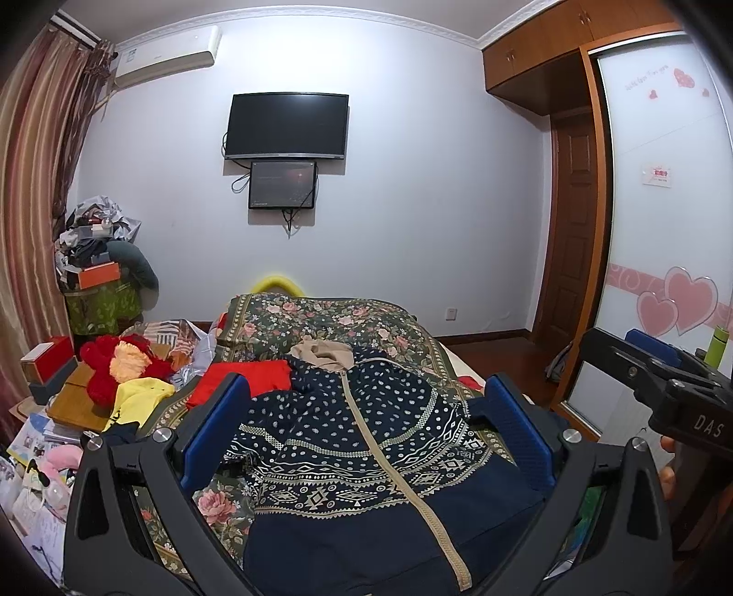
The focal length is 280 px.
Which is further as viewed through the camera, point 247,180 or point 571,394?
point 247,180

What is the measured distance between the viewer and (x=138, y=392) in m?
0.472

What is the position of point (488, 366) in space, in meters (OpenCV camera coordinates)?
(0.853, 0.497, 1.817)

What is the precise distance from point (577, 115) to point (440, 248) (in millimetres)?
1675

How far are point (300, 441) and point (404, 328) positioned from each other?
0.642 meters

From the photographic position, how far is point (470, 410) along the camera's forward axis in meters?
0.554

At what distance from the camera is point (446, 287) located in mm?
2019

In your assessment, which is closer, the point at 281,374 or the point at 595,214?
the point at 281,374

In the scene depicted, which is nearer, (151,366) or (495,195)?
(151,366)

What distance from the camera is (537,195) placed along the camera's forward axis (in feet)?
6.560

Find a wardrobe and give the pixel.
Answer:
(664, 206)

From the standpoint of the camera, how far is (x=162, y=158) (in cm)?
131.2

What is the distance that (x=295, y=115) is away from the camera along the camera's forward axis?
1.396 meters

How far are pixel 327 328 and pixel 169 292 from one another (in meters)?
1.350

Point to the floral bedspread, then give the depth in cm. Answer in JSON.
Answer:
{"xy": [330, 321], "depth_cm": 100.0}

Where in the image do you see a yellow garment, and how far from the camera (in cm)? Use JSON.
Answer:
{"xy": [137, 399], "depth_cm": 44.6}

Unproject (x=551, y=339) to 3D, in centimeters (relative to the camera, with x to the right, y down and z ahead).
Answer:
(154.0, 36.8, 197.5)

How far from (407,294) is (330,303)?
938 mm

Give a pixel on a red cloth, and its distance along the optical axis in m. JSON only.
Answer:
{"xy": [267, 375], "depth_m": 0.619}

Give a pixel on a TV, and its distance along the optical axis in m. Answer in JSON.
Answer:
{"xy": [288, 126], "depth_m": 1.408}

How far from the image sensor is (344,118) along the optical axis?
146.8 centimetres

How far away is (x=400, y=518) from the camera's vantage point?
235mm

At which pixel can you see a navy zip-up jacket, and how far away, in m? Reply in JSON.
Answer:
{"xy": [367, 458], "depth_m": 0.391}
